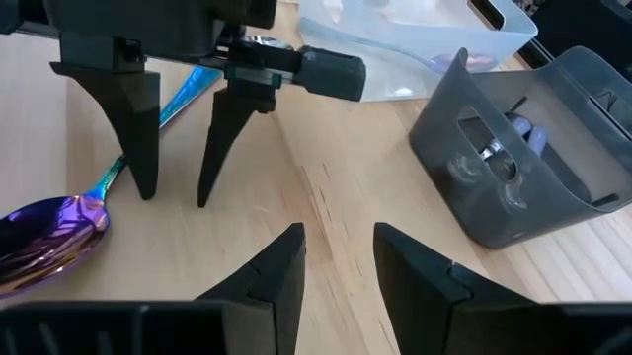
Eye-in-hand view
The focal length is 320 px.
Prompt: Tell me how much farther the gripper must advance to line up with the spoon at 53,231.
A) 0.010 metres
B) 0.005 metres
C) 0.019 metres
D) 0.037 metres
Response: D

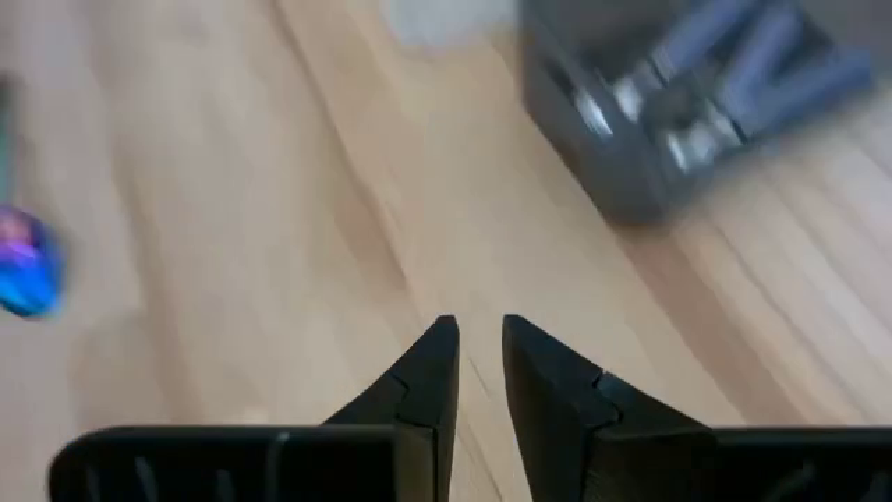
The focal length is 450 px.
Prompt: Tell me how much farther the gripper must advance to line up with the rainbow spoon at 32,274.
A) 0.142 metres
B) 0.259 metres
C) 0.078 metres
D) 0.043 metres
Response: A

